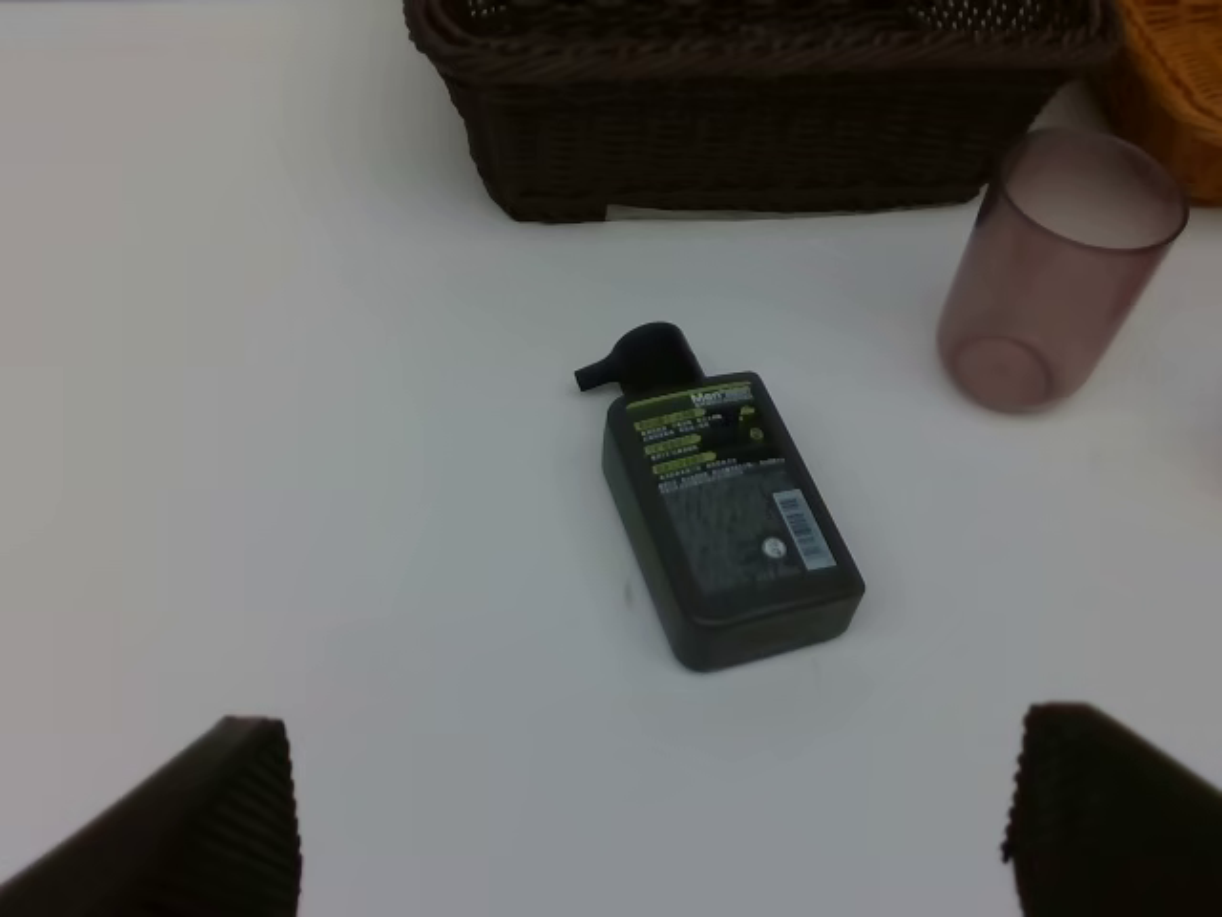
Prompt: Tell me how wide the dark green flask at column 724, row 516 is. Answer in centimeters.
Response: Around 6.7 cm, I'd say.

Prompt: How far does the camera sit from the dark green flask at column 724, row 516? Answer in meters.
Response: It's roughly 0.395 m from the lens.

